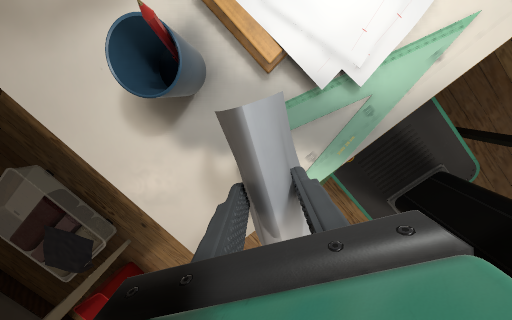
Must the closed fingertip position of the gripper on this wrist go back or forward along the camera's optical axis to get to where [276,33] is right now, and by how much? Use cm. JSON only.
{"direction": "forward", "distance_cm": 4.7}

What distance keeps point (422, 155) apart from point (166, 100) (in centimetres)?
93.6

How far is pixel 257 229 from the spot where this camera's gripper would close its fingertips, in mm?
65

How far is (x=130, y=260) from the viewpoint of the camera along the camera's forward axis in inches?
53.74

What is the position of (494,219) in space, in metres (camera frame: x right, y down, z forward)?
(0.655, 0.163, 0.551)

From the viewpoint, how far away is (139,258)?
1355 millimetres

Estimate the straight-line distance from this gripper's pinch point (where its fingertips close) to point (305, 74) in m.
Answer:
0.17

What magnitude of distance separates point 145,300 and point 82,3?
0.37 m

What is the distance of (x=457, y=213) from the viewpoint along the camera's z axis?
2.059 feet

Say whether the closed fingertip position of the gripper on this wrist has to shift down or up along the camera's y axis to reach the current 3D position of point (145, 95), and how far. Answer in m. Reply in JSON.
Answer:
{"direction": "up", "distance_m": 0.089}

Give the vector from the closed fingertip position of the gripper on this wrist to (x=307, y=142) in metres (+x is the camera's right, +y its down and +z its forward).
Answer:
(0.063, -0.050, 0.111)

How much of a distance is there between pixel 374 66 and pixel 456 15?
0.364 feet

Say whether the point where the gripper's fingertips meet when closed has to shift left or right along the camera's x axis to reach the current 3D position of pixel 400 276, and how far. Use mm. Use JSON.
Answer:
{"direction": "right", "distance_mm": 21}

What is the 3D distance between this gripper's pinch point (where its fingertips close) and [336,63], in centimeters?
17.5

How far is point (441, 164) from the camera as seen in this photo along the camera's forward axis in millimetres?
792

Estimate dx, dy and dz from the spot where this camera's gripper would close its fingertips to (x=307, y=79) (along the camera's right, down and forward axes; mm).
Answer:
(57, -133, 86)

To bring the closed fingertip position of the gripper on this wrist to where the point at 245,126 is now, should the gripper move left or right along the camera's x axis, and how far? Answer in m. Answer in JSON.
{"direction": "left", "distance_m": 0.019}

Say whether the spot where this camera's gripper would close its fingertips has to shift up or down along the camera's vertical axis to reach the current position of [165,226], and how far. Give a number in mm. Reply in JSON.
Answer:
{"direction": "down", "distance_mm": 92}

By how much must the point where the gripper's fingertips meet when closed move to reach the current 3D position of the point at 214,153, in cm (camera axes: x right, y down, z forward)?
(-7.6, -3.5, 12.4)

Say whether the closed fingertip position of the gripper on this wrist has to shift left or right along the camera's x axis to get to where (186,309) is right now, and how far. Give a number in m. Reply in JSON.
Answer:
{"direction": "left", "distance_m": 0.032}
